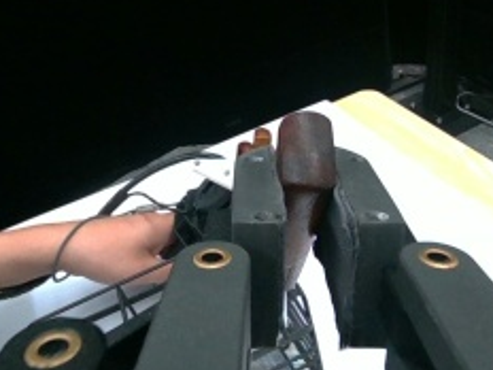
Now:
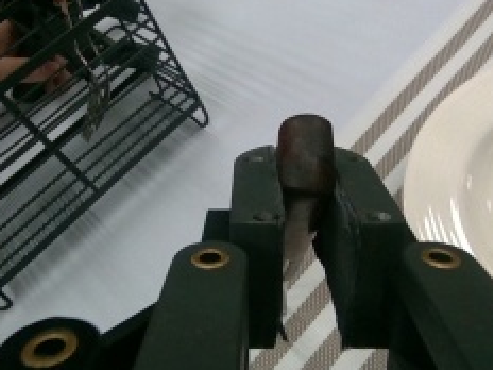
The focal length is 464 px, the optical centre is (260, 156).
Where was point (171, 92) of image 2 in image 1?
[298, 347]
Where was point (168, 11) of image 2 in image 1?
hidden
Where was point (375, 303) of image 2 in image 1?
on the gripper
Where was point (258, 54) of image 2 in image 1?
hidden
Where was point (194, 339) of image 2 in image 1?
on the gripper
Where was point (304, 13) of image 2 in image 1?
hidden
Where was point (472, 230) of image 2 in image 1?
out of view
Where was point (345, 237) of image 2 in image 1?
on the gripper
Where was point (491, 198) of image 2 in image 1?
out of view
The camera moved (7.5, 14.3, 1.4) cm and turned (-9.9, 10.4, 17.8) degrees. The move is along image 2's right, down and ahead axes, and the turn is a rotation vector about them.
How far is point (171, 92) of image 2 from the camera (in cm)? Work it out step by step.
Same point in image 1: (298, 347)
Lens distortion: small
Corrected for the turn = (298, 347) rotated by (9.9, -10.4, -17.8) degrees = (256, 252)
Disparity in y = 252 - 92 = 160 px
Pixels from centre = 252 - 156 = 96 px
Depth = (focal length * move down - pixels from centre * move ahead) / disparity = (464 * 14.3 - 96 * 1.4) / 160 = (6635.2 - 134.4) / 160 = 6500.8 / 160 = 40.6 cm
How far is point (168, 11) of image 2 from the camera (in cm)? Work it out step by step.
Same point in image 1: hidden, so can't triangulate
Estimated depth: about 48.8 cm
